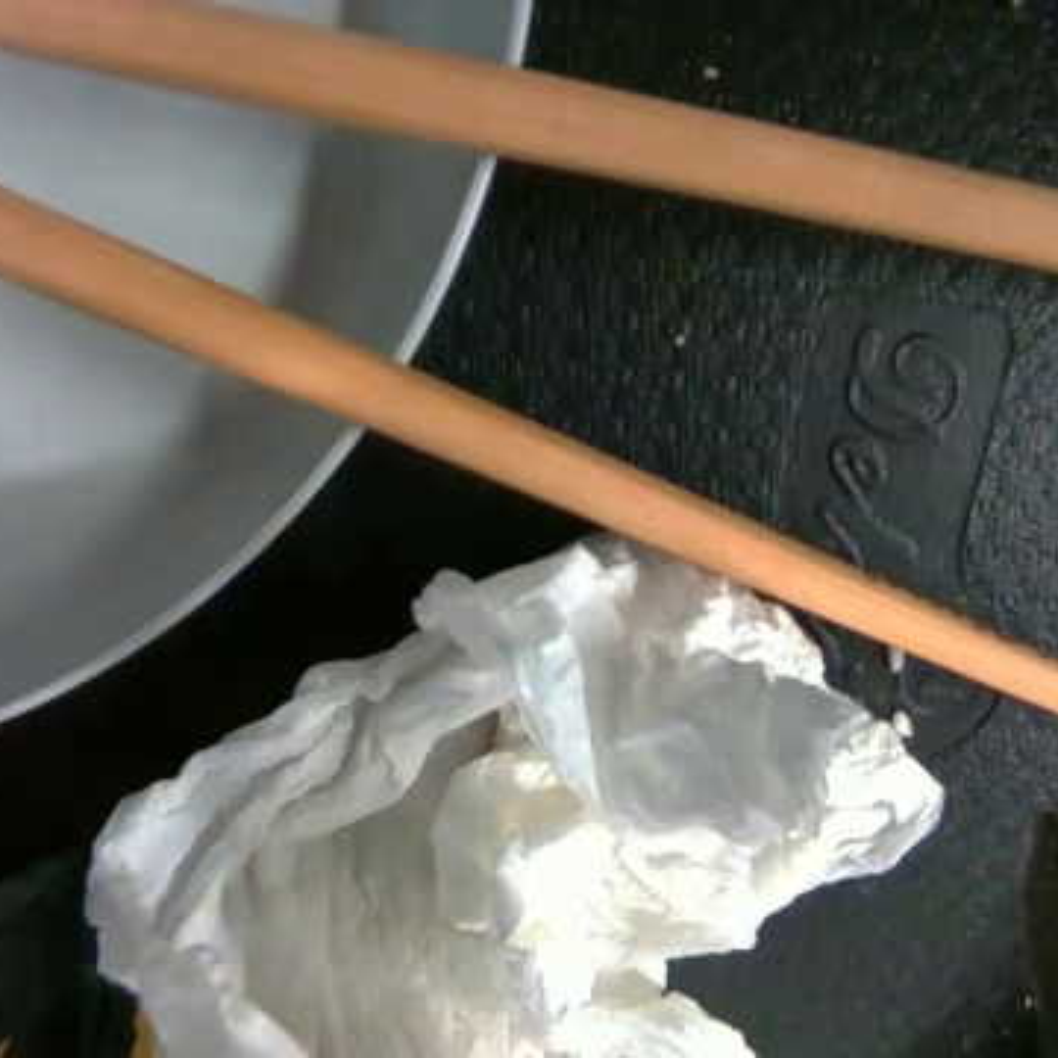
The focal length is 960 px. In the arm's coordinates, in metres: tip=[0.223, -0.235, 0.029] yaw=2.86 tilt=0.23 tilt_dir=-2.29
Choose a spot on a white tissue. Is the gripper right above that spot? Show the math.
White tissue: pixel (527, 809)
Spot straight below the gripper: (580, 852)
Error right in the picture ≈ -0.005 m
Error up in the picture ≈ 0.004 m
Picture right, in the arm's axes = (cos(yaw), sin(yaw)) = (cos(2.86), sin(2.86)) = (-0.961, 0.278)
Picture up, in the arm's axes = (-sin(yaw), cos(yaw)) = (-0.278, -0.961)
Move = error right · picture right + error up · picture up = -0.005 · (-0.961, 0.278) + 0.004 · (-0.278, -0.961) = (0.004, -0.005) m
Goal = tip + move = (0.223, -0.235) + (0.004, -0.005) = (0.227, -0.240) m
Distance to move = √(0.004² + (-0.005)²) = 0.006 m
Lined up (within 0.02 m)? 0.006 < 0.02, so yes
